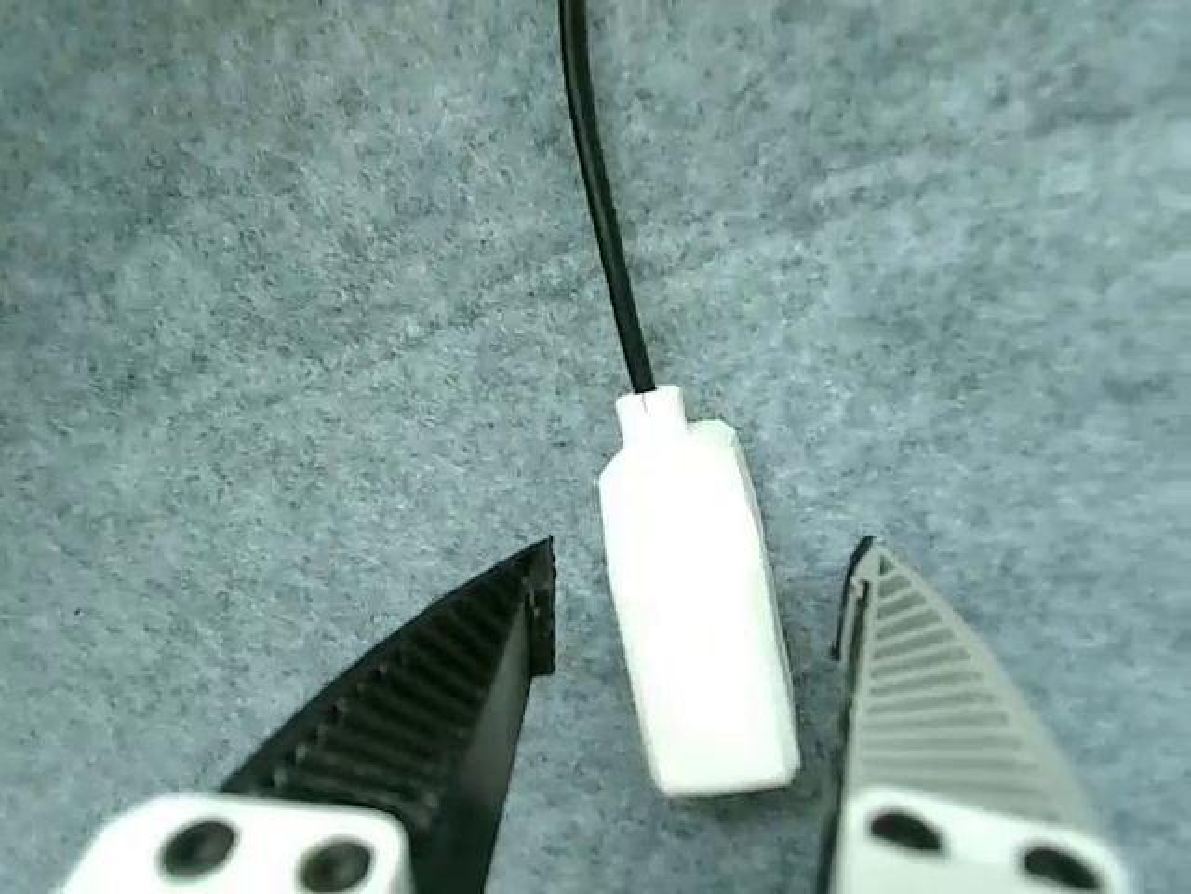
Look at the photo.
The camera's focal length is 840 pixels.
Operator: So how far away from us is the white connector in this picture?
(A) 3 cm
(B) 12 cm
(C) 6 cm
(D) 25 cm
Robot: B
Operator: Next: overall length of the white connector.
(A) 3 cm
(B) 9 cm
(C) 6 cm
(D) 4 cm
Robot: C
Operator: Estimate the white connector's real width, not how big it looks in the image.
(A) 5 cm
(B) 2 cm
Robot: B
